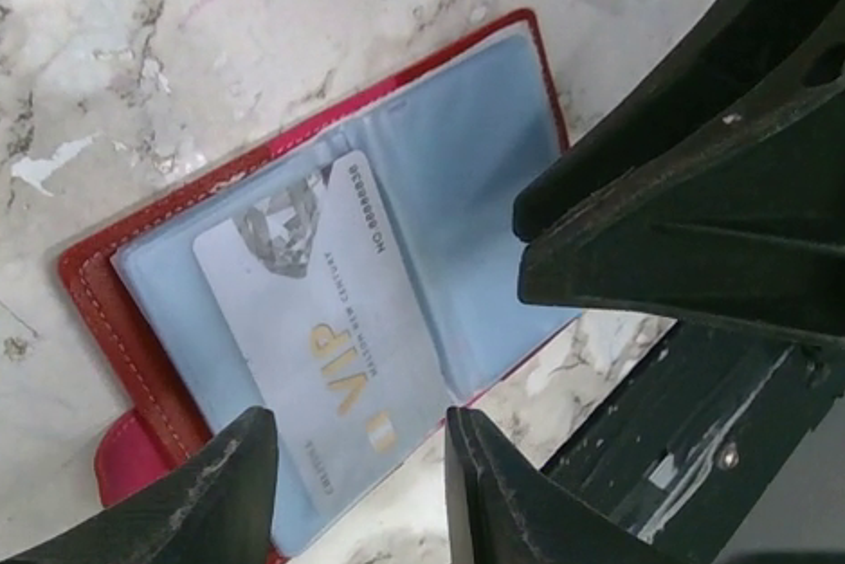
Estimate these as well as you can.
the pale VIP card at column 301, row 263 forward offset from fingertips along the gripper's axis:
6 cm
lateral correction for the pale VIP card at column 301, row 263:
left by 2 cm
